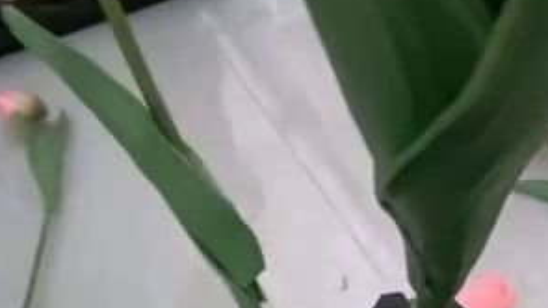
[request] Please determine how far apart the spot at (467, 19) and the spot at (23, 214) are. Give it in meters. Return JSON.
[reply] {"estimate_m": 0.502}
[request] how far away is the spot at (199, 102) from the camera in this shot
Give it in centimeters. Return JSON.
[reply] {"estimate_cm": 57.9}
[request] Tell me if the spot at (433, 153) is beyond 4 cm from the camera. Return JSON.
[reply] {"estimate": true}
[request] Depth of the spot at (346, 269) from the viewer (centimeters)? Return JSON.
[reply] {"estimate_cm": 42.0}
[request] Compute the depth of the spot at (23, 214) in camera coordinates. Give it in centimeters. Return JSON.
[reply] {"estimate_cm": 51.7}
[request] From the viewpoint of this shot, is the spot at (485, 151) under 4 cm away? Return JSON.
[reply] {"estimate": false}
